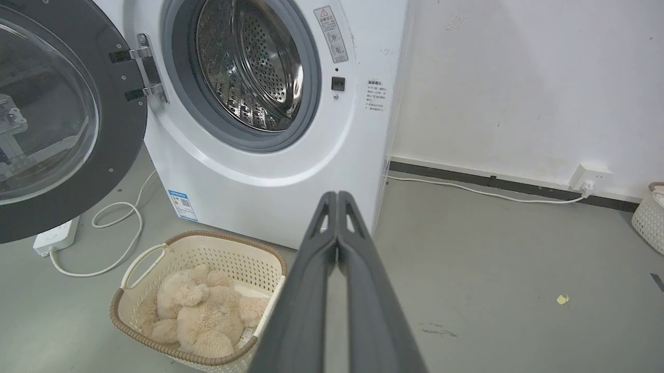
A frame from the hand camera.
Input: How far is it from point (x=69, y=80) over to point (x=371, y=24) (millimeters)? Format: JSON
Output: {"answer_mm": 512}
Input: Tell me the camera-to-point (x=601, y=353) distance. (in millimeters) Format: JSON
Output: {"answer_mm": 515}
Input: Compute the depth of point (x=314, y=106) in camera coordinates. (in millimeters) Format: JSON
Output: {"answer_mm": 472}
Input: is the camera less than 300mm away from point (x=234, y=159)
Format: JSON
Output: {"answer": false}
